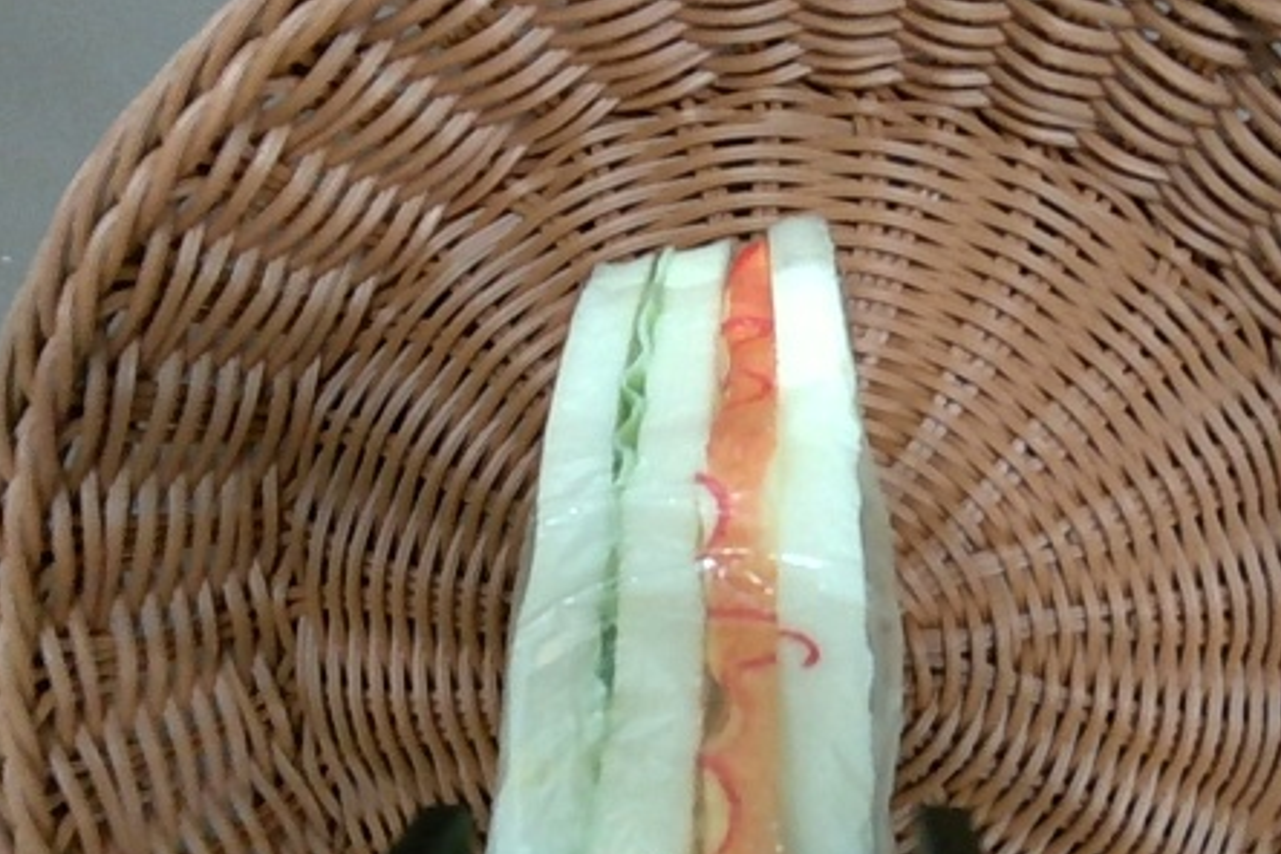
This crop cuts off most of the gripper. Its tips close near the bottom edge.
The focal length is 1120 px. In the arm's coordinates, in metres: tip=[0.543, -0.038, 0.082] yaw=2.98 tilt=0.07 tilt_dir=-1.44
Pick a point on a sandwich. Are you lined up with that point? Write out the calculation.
Sandwich: at (705, 708)
Going straight down, the gripper lands at: (701, 852)
Gap right in the image ≈ 0.003 m
Gap up in the image ≈ 0.026 m
Image right, in the arm's axes = (cos(yaw), sin(yaw)) = (cos(2.98), sin(2.98)) = (-0.987, 0.161)
Image up, in the arm's axes = (-sin(yaw), cos(yaw)) = (-0.161, -0.987)
Move = gap right × image right + gap up × image up = 0.003 × (-0.987, 0.161) + 0.026 × (-0.161, -0.987) = (-0.007, -0.025) m
Goal = tip + move = (0.543, -0.038) + (-0.007, -0.025) = (0.536, -0.063) m
Length of the move = √((-0.007)² + (-0.025)²) = 0.026 m
Lined up (within 0.02 m)? 0.026 ≥ 0.02, so no
